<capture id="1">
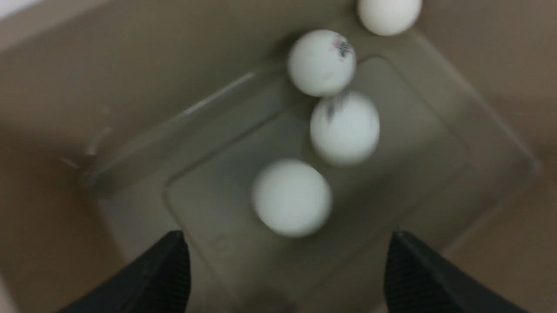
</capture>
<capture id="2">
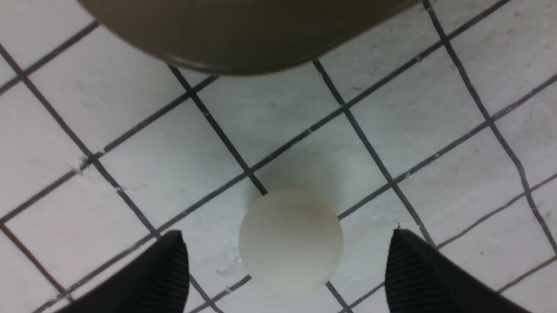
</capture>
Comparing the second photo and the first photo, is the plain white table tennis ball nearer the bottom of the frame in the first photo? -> no
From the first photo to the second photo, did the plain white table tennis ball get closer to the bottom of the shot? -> yes
